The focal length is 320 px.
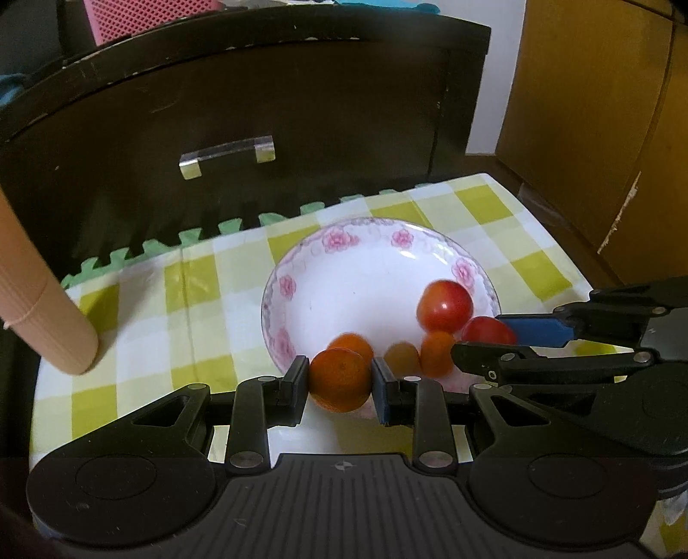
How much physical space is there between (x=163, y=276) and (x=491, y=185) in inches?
15.84

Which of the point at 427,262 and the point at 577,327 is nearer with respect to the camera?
the point at 577,327

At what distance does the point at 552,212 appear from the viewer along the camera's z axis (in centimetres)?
69.8

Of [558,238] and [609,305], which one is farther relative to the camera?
[558,238]

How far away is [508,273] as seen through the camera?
297 mm

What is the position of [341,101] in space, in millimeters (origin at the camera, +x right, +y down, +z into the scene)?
(-2, -182, 271)

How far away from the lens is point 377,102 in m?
0.28

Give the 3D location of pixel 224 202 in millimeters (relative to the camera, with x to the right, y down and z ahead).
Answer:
(-126, -94, 316)

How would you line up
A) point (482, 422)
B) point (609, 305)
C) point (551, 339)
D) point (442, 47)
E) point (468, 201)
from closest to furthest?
point (482, 422)
point (609, 305)
point (551, 339)
point (442, 47)
point (468, 201)

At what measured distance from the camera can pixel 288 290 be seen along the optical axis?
25.7cm

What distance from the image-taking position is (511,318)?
170 mm

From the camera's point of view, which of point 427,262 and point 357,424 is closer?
point 357,424

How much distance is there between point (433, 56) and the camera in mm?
251

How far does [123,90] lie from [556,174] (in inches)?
34.35

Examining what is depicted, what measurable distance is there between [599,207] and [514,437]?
2.497ft

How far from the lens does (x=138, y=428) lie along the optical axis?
0.210 feet

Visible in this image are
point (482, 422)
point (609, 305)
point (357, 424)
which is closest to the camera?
point (482, 422)

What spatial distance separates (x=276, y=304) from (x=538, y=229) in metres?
0.31

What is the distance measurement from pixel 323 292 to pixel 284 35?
228 mm

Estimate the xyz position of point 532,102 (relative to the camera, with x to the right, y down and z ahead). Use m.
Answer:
(0.501, -0.502, 0.637)

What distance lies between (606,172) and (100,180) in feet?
2.88

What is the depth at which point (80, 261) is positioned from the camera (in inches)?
11.51

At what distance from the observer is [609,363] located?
3.30 inches
